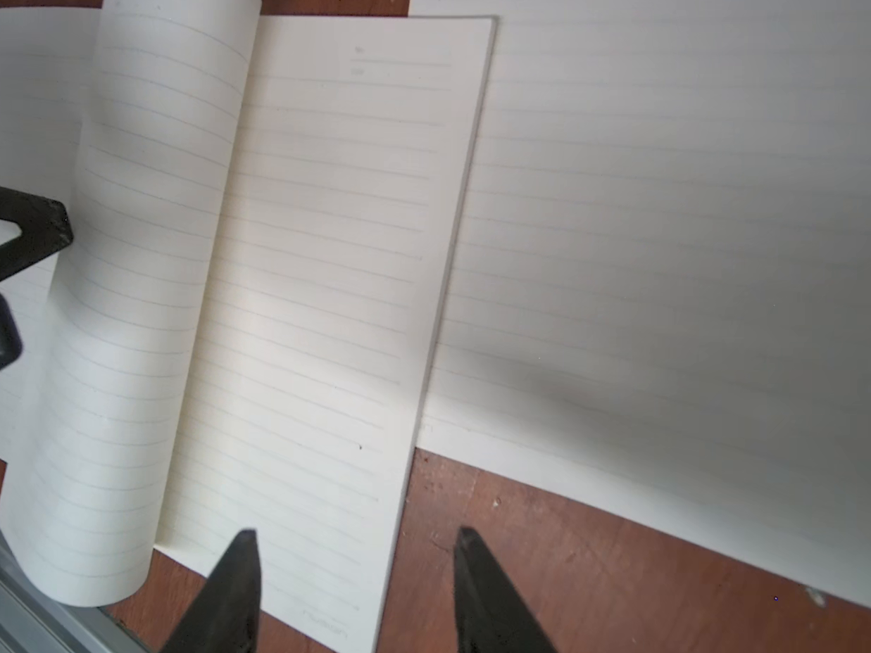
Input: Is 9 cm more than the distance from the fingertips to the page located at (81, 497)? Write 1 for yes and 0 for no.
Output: 0
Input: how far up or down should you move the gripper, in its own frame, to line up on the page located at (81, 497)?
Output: down: 4.5 cm
